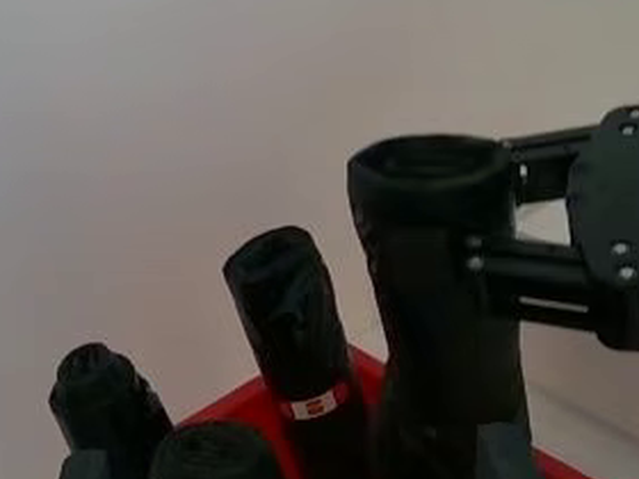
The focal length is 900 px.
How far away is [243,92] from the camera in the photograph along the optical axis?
21.59 inches

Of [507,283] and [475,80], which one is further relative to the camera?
[475,80]

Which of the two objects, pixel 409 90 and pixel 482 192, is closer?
pixel 482 192

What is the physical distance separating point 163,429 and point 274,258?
89 millimetres

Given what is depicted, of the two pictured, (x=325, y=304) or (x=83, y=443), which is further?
(x=325, y=304)

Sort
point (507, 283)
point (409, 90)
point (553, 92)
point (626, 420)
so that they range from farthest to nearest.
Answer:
point (553, 92), point (409, 90), point (626, 420), point (507, 283)

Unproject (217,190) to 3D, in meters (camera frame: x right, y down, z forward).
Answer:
(-0.063, -0.031, 0.555)

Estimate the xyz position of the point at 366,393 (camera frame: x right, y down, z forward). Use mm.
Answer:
(23, 79, 473)

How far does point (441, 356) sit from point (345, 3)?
12.75 inches

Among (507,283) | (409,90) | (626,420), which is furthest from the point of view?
(409,90)

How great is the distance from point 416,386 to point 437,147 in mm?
86

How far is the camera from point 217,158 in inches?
21.65

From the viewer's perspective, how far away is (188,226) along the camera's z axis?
0.55m

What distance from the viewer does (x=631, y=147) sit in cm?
27.9

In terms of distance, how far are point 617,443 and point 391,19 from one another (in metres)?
0.29

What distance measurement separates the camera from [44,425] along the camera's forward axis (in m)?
0.53

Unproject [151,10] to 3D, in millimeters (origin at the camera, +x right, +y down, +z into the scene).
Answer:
(-96, -132, 505)

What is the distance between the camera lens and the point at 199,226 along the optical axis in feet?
1.82

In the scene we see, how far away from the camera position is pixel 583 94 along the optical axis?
0.70 m

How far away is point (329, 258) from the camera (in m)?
0.61

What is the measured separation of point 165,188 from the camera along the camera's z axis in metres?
0.54

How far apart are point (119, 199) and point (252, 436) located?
26.4 centimetres

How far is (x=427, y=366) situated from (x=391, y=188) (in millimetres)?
70
